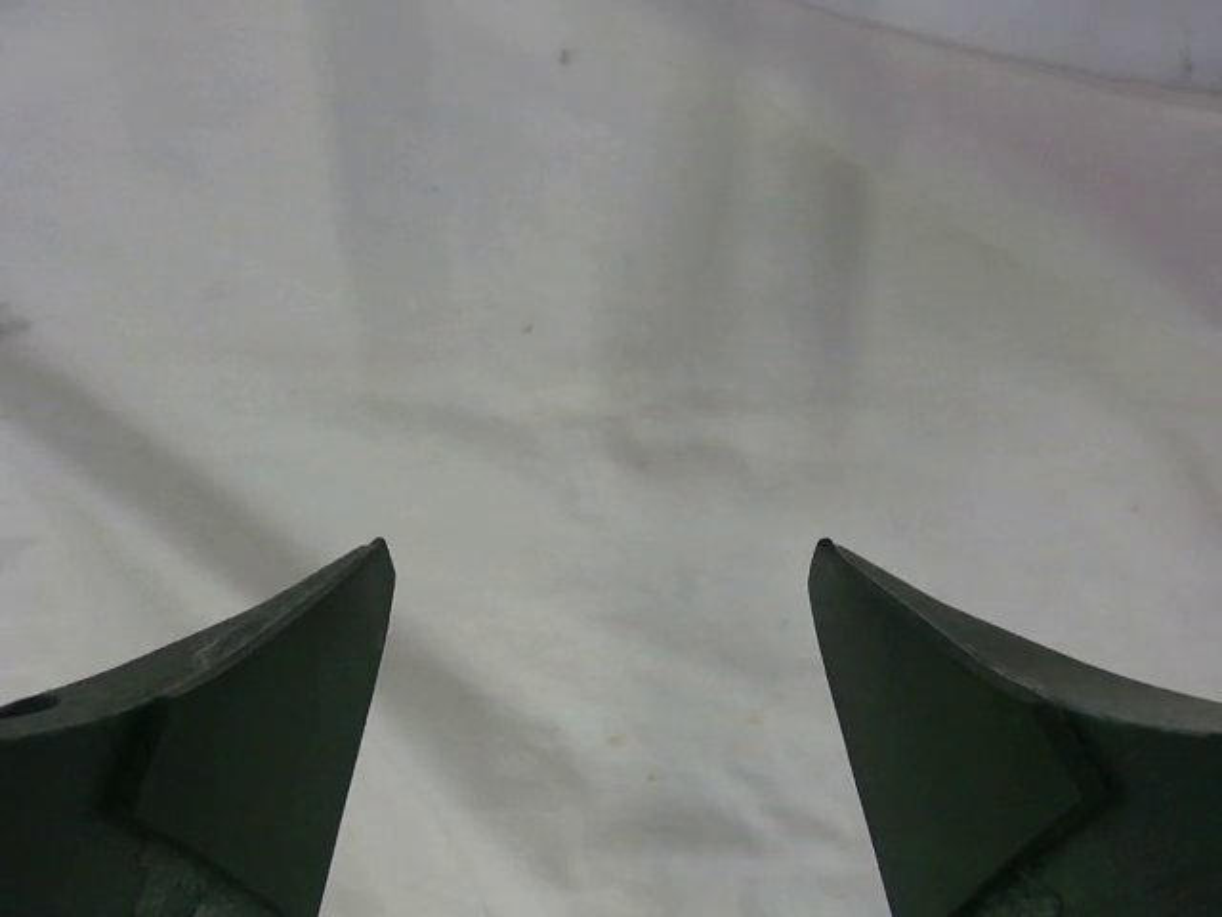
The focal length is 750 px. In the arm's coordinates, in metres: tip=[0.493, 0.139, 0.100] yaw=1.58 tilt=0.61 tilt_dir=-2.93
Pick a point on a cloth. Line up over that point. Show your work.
Cloth: at (604, 304)
Going straight down, the gripper lands at: (639, 452)
Error right in the picture ≈ -0.011 m
Error up in the picture ≈ 0.046 m
Picture right, in the arm's axes = (cos(yaw), sin(yaw)) = (cos(1.58), sin(1.58)) = (-0.009, 1.000)
Picture up, in the arm's axes = (-sin(yaw), cos(yaw)) = (-1.000, -0.009)
Move = error right × picture right + error up × picture up = -0.011 × (-0.009, 1.000) + 0.046 × (-1.000, -0.009) = (-0.046, -0.011) m
Target = tip + move = (0.493, 0.139) + (-0.046, -0.011) = (0.447, 0.128) m
Distance to move = √((-0.046)² + (-0.011)²) = 0.047 m
Lined up already (within 0.02 m)? 0.047 ≥ 0.02, so no
